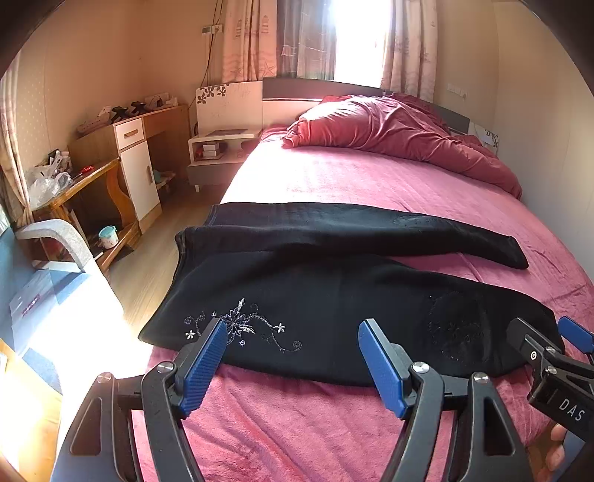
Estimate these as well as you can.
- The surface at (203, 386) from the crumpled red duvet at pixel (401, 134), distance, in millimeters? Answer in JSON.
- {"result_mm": 1266}
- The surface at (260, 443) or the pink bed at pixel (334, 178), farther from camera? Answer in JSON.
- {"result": "pink bed at pixel (334, 178)"}
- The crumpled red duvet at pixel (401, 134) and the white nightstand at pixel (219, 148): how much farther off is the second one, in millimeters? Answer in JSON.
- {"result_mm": 618}
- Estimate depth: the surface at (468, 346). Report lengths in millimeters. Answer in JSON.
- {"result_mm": 254}
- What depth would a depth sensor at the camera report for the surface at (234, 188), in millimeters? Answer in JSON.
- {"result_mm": 630}
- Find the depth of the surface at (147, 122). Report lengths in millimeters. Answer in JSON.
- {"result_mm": 1154}
